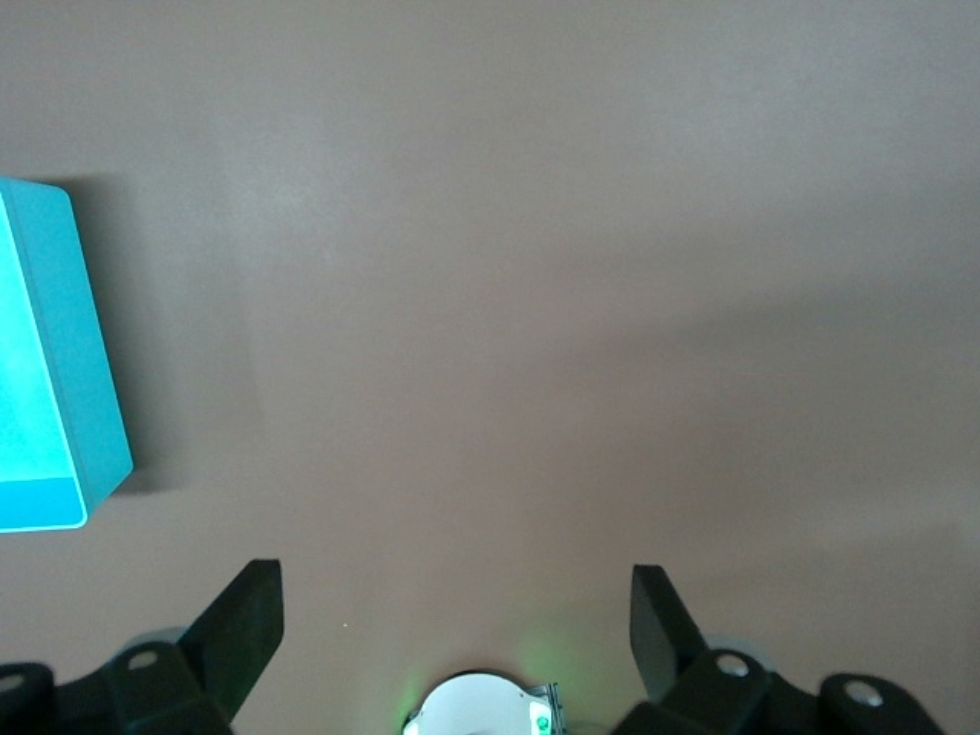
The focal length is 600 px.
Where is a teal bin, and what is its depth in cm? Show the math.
Pixel: (77, 394)
Opposite edges: (66, 195), (66, 527)
Apparent size = 527 − 195 = 332 px
Real size ≈ 31.8 cm
Depth = focal length × real size / apparent size = 600 × 31.8 / 332 = 57.5 cm
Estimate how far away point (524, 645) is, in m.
0.728
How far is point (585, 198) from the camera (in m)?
0.591
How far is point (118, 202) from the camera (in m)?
0.575
